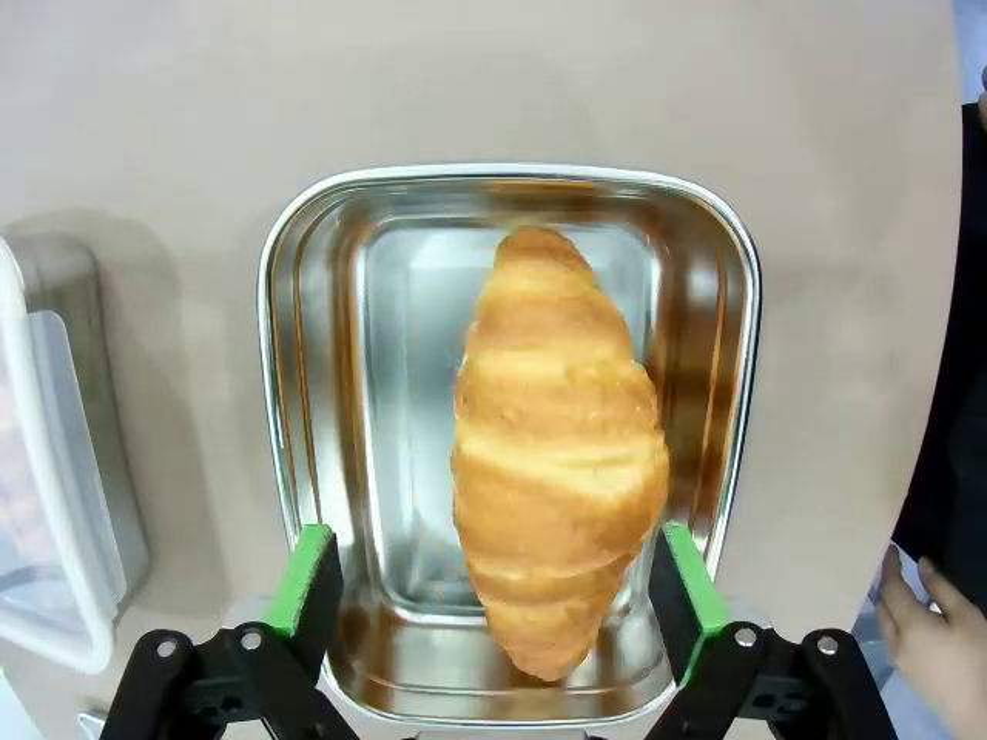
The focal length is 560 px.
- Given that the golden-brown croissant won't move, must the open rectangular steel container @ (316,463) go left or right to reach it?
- right
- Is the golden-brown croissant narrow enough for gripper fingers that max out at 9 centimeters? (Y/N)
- Y
